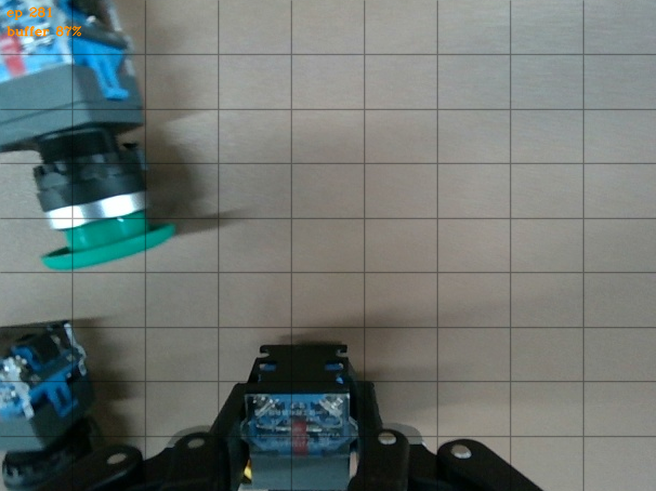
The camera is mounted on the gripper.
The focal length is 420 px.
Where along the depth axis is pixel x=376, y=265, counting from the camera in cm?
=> 15 cm.
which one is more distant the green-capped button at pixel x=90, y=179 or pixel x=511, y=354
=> Pixel x=511, y=354.
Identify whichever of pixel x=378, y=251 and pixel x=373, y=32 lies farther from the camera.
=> Pixel x=378, y=251.
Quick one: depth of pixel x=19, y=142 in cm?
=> 12 cm.
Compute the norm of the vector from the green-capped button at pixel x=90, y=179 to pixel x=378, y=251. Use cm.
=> 9 cm.
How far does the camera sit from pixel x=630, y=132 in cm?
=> 12 cm.
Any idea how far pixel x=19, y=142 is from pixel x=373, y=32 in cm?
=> 11 cm.
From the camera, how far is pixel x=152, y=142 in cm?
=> 14 cm.
